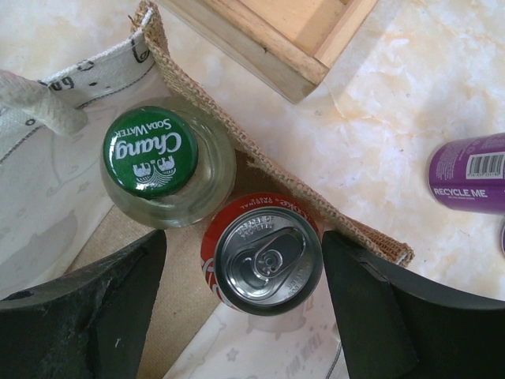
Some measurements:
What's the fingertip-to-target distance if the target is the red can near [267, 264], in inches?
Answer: 0.7 inches.
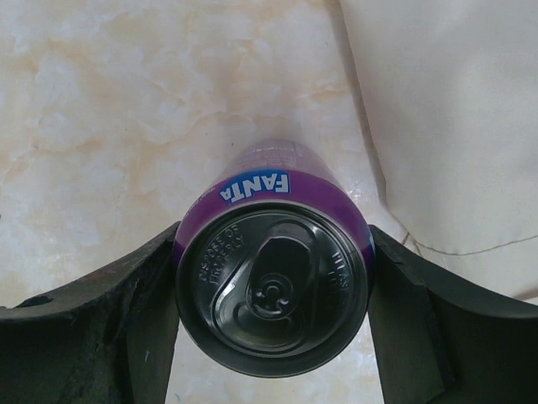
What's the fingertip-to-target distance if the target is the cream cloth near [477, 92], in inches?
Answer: 4.5 inches.
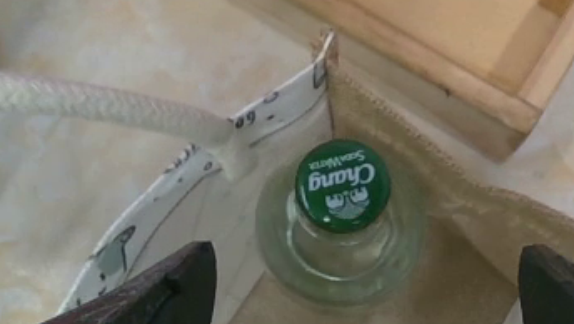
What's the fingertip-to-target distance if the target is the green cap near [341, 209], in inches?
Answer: 1.3 inches.
